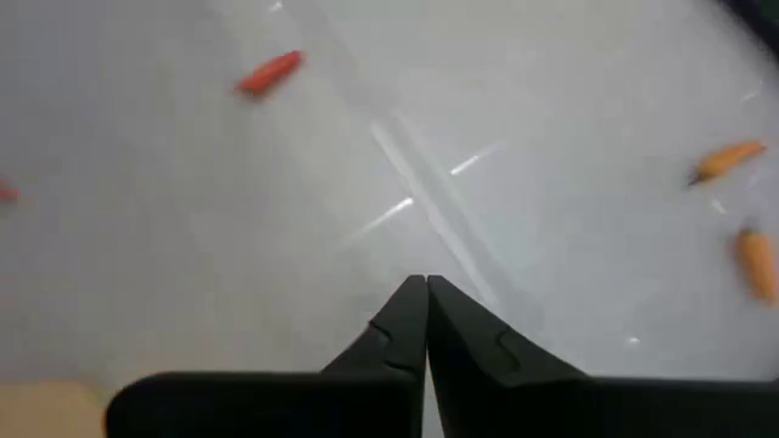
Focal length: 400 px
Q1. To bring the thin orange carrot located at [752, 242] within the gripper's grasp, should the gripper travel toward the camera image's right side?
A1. yes

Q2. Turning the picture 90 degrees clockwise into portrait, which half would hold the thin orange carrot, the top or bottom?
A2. bottom

